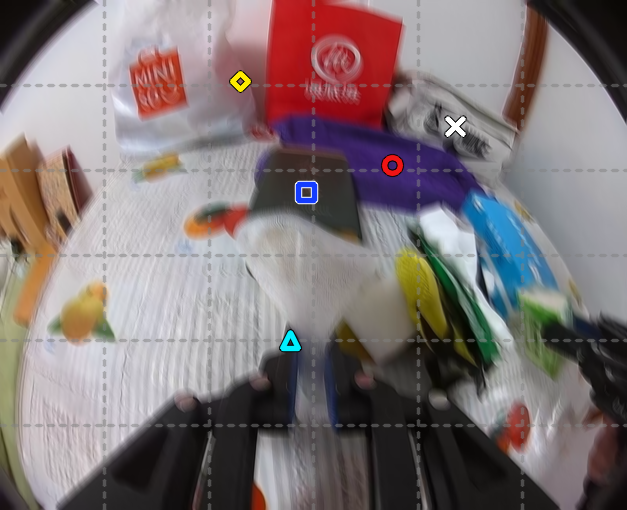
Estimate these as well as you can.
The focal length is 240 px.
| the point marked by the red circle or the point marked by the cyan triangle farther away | the point marked by the red circle |
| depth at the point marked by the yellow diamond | 28.5cm |
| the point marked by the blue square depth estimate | 16.8cm |
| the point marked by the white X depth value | 35.2cm |
